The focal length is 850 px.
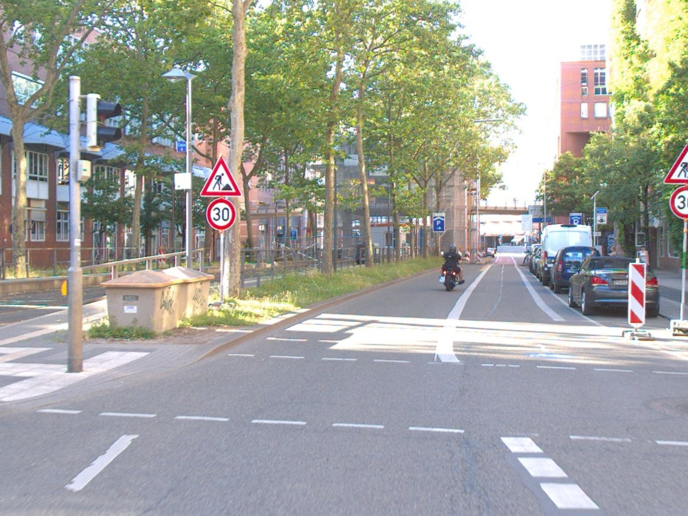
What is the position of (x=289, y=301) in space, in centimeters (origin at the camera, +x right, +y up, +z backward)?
(-130, -98, -2042)

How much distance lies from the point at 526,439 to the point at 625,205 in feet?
165

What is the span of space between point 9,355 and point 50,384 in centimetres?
238

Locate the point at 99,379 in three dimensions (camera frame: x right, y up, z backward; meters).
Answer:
(-2.71, -1.29, -9.57)

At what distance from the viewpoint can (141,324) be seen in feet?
43.5

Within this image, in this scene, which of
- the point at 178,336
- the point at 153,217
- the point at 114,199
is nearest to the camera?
the point at 178,336

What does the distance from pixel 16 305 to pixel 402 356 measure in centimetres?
1343

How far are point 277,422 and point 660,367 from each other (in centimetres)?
612

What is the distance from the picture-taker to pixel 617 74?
60.2 meters

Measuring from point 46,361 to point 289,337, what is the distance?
14.1ft

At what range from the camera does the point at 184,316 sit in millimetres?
14591

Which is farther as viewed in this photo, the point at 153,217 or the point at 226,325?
the point at 153,217

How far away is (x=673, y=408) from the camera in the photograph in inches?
329

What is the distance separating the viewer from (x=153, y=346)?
474 inches

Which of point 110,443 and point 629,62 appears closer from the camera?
point 110,443

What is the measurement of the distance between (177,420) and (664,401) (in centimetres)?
491

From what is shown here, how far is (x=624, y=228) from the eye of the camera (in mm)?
56245

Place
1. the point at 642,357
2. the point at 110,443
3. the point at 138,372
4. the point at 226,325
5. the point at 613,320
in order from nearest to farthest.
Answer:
the point at 110,443, the point at 138,372, the point at 642,357, the point at 226,325, the point at 613,320

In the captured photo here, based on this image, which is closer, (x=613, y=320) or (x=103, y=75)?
(x=613, y=320)

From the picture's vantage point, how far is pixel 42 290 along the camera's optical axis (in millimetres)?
28283

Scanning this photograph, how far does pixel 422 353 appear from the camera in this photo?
12299 mm

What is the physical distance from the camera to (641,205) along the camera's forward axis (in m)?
57.8

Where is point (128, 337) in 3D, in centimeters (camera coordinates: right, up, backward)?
(-326, -116, -1302)
